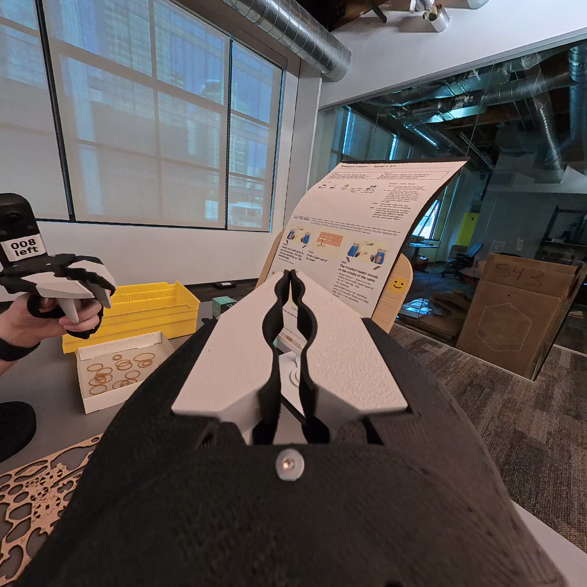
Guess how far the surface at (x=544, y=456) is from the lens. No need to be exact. 4 feet
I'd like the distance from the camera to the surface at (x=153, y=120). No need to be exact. 8 feet
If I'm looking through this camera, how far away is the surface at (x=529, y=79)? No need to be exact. 9 feet
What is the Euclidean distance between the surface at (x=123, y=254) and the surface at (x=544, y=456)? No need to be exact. 12 feet
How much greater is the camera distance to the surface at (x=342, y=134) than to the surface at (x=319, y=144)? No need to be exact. 2 feet
